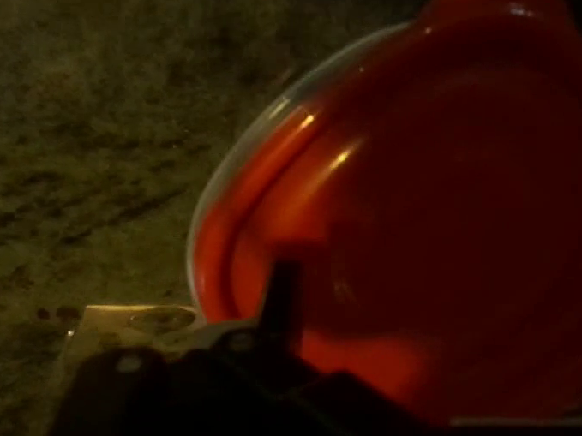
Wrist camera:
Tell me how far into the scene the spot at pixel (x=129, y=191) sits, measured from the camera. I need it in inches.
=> 11.5 in
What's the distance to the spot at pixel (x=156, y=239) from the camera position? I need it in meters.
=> 0.303 m
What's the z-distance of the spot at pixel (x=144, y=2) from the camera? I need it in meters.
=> 0.259 m
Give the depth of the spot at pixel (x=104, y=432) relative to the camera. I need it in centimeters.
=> 9.3 cm
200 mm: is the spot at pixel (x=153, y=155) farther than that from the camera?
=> yes
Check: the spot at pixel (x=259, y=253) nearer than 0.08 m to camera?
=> no
